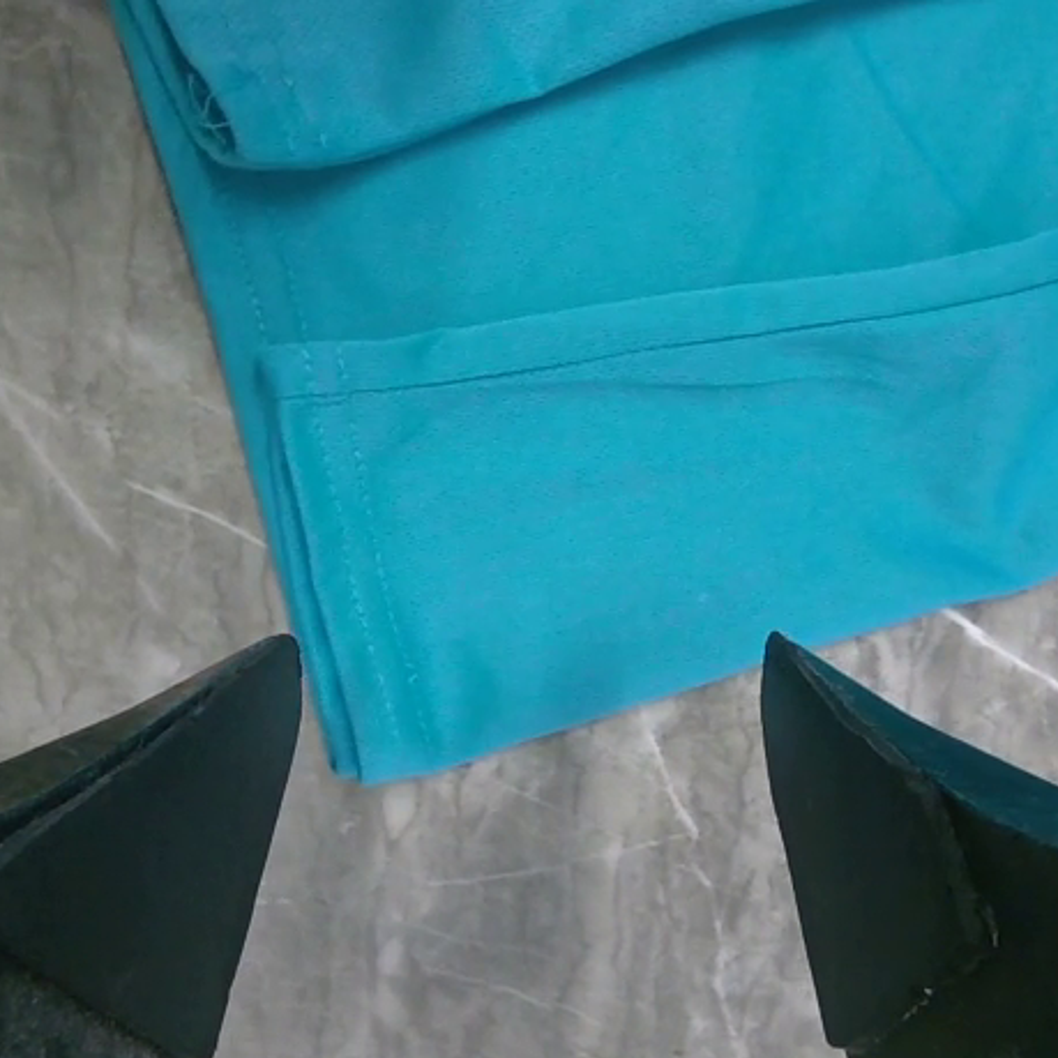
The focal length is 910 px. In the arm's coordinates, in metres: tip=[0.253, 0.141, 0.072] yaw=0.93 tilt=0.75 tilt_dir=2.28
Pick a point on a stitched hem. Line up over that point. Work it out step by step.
Stitched hem: pixel (690, 333)
Going straight down, the gripper lands at: (483, 590)
Gap right in the picture ≈ 0.049 m
Gap up in the picture ≈ 0.059 m
Picture right, in the arm's axes = (cos(yaw), sin(yaw)) = (cos(0.93), sin(0.93)) = (0.598, 0.802)
Picture up, in the arm's axes = (-sin(yaw), cos(yaw)) = (-0.802, 0.598)
Move = gap right × picture right + gap up × picture up = 0.049 × (0.598, 0.802) + 0.059 × (-0.802, 0.598) = (-0.018, 0.075) m
New position = tip + move = (0.253, 0.141) + (-0.018, 0.075) = (0.235, 0.216) m
Length of the move = √((-0.018)² + 0.075²) = 0.077 m
Lined up before moving (within 0.02 m)? 0.077 ≥ 0.02, so no
